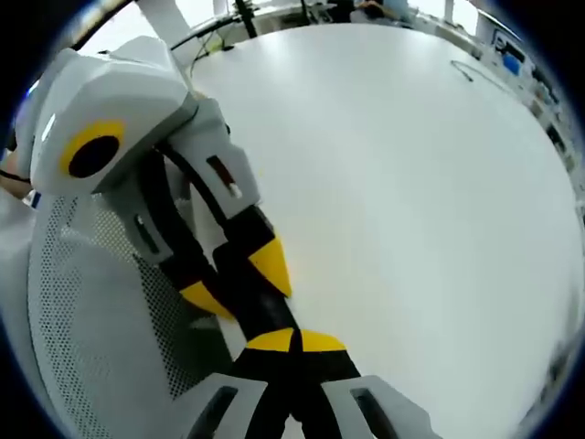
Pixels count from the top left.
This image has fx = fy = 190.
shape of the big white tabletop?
Looks rounded, though the fisheye lens may be bending its edges.

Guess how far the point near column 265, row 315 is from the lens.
11.9 cm

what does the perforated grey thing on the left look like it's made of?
It looks like plastic or a mesh fabric, hard to say which from here.

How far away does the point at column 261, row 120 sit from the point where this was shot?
20.1 cm

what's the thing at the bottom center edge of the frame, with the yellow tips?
It's a robot gripper, likely the one belonging to this camera's arm.

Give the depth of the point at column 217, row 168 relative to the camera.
8.5 cm

